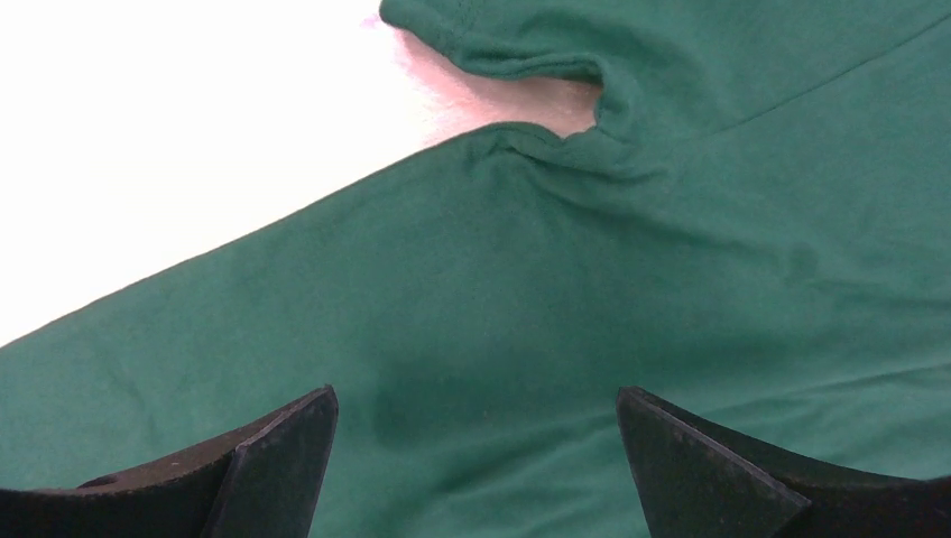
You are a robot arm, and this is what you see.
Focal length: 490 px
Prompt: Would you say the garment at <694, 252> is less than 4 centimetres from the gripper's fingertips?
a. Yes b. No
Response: b

